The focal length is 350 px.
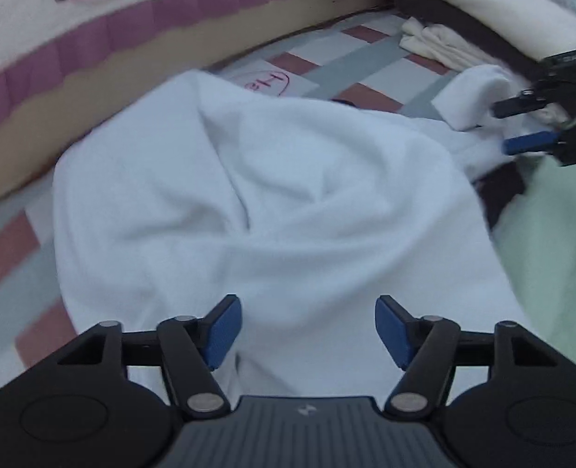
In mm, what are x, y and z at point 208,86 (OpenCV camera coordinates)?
(-68, -123, 274)

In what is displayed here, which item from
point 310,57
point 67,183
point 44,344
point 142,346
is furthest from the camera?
point 310,57

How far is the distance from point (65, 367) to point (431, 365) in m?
0.085

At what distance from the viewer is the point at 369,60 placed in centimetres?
44.7

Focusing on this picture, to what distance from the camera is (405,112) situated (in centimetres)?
37.3

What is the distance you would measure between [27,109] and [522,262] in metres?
0.463

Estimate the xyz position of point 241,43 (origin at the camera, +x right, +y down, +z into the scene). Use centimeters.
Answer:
(-6.3, -24.9, 41.5)

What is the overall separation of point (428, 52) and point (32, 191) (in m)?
0.562

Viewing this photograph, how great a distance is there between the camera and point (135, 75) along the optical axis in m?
0.333

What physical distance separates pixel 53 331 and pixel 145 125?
17.1cm

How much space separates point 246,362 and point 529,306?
210 mm

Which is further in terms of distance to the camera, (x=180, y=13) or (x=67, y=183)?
(x=180, y=13)

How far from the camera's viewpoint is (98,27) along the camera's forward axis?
0.860 ft

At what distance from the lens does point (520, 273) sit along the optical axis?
235 millimetres

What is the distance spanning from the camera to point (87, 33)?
0.258 metres

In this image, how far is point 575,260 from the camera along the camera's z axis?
0.781 ft

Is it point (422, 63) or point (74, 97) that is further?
point (422, 63)

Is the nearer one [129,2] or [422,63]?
[129,2]

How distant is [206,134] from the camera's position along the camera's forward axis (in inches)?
9.87

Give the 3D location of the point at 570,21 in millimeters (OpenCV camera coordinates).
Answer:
(436, -334, 341)

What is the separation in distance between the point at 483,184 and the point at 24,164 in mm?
464

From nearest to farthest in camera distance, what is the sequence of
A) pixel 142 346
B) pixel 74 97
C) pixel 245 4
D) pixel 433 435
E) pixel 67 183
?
pixel 433 435
pixel 142 346
pixel 67 183
pixel 74 97
pixel 245 4

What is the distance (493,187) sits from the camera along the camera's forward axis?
30.6 centimetres
